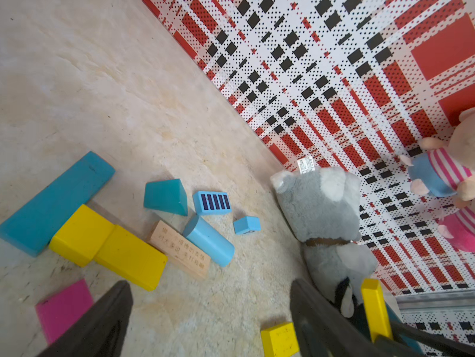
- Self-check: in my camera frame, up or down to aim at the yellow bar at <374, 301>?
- down
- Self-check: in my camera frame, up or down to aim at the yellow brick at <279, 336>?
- down
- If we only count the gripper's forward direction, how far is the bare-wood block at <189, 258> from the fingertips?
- roughly 0.093 m
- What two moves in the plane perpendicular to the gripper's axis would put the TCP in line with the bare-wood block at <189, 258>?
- left by 0.021 m, down by 0.083 m
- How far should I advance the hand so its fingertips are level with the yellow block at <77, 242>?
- roughly 0.047 m
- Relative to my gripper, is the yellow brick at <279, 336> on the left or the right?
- right
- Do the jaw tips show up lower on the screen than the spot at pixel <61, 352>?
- no
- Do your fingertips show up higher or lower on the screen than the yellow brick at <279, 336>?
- higher
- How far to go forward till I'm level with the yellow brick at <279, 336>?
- roughly 0.076 m
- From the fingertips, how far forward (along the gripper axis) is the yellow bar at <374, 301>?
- roughly 0.071 m
